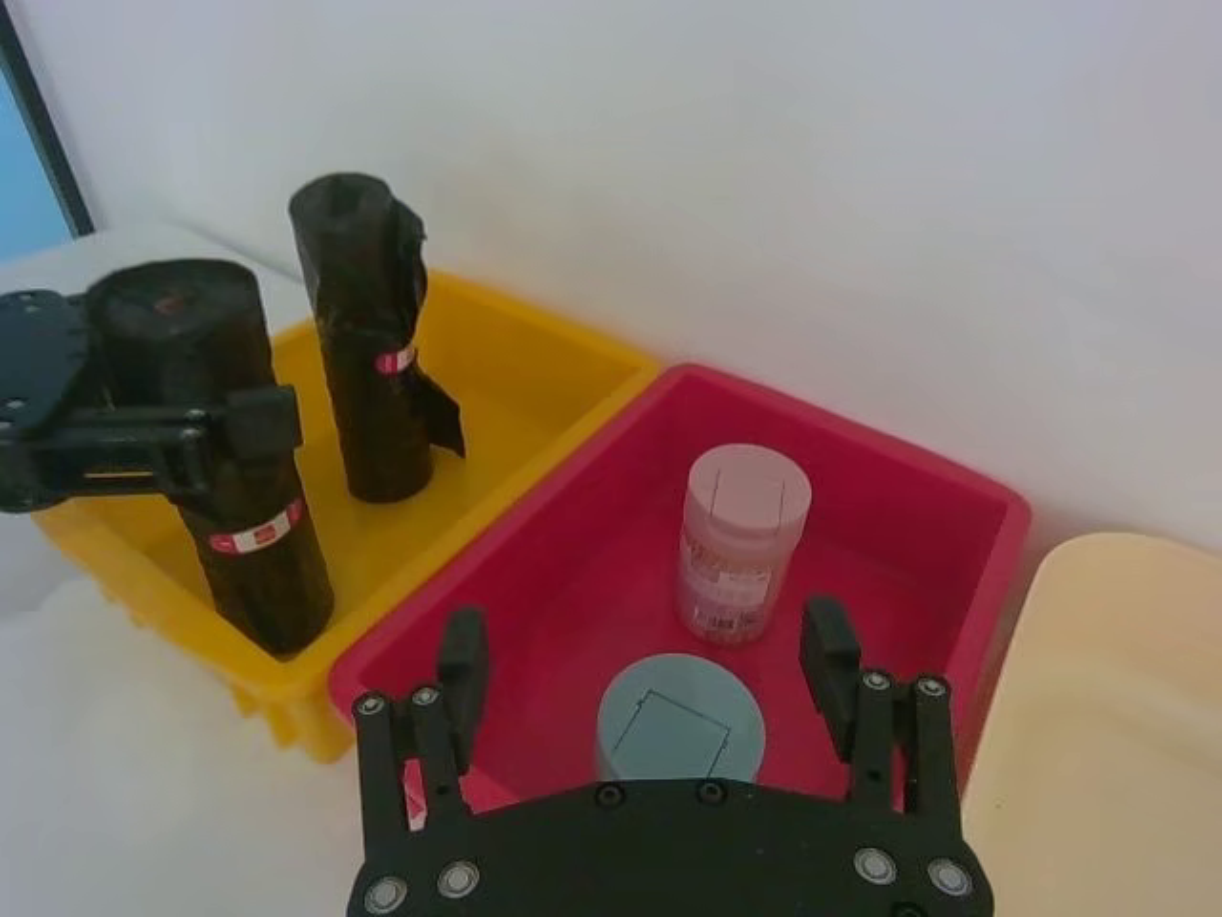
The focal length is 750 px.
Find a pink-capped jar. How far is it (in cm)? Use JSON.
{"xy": [745, 537], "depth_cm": 28.8}
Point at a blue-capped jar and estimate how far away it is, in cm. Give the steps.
Location: (669, 726)
Opposite edges: (598, 717), (760, 717)
Size in the image = 760 − 598 = 162 px
Real size ≈ 4.8 cm
Depth = focal length × real size / size in the image = 750 × 4.8 / 162 = 22.2 cm
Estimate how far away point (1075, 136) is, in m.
0.259
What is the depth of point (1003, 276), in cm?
29.8
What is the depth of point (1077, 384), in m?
0.303
